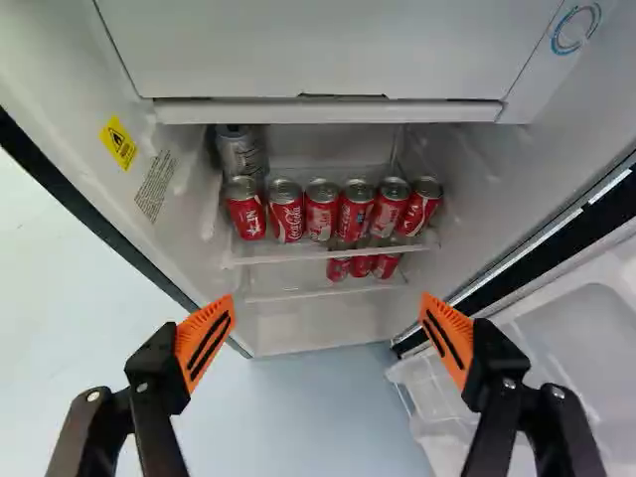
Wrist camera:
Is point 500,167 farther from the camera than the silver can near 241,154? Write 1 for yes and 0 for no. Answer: 0
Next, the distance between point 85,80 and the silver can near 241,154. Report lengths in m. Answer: 0.216m.
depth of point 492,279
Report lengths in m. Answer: 0.349m.
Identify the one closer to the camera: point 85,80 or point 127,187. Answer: Point 85,80.
